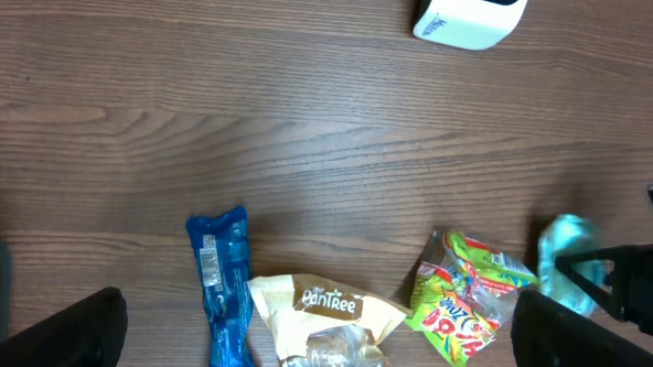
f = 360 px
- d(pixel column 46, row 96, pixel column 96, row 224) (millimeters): 132
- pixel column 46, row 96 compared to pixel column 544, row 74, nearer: pixel column 46, row 96
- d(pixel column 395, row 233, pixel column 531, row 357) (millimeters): 315
